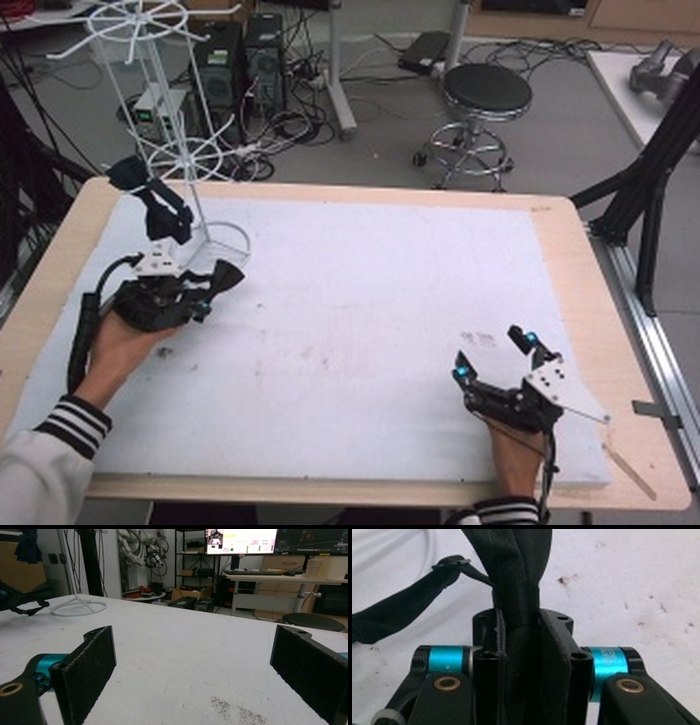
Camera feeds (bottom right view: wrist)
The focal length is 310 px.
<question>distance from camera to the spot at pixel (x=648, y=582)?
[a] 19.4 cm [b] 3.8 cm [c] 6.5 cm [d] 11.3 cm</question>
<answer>a</answer>
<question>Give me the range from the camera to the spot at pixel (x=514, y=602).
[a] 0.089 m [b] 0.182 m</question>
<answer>a</answer>
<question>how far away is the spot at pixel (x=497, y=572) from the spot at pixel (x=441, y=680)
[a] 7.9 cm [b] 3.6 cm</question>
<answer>b</answer>
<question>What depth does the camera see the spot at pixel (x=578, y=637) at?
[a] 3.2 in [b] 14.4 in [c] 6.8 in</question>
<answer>c</answer>
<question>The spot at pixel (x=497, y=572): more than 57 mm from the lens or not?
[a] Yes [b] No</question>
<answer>a</answer>
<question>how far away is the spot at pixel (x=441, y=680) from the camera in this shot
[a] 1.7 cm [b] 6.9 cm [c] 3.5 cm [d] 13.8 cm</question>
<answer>b</answer>
